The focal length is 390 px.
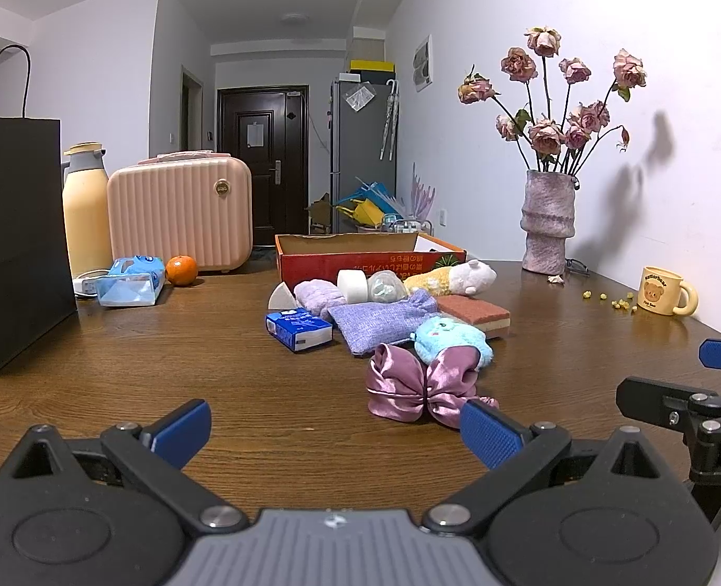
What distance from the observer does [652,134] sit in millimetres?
670

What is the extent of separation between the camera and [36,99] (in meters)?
2.15

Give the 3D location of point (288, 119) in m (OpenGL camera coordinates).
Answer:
(-0.901, 2.254, -4.677)

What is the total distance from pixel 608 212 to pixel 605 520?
1060 millimetres

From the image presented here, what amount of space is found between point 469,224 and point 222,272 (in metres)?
1.38

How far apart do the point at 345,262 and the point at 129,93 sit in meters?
2.87

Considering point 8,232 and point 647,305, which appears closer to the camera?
point 8,232

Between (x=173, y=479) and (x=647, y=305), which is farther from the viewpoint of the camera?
(x=647, y=305)

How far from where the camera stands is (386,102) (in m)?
3.12

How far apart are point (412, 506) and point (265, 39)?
16.946 feet

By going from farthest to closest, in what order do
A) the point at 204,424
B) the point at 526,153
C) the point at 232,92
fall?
the point at 232,92, the point at 526,153, the point at 204,424

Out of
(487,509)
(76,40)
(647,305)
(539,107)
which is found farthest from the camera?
(76,40)

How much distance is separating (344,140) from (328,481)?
10.708 ft

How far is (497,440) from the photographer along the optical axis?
112 mm

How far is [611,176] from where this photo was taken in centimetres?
84.3

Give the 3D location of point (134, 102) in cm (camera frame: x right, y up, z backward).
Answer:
(-169.9, 148.8, -238.3)

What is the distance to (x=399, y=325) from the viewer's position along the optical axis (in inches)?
18.09

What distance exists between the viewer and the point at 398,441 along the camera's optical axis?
0.29 metres

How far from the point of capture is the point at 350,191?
3.30 meters

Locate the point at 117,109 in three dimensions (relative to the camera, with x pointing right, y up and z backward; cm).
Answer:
(-185.7, 145.2, -236.8)

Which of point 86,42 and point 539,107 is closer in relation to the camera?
point 539,107

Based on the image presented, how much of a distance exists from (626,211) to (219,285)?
954mm

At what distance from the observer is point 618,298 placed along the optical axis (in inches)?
27.57
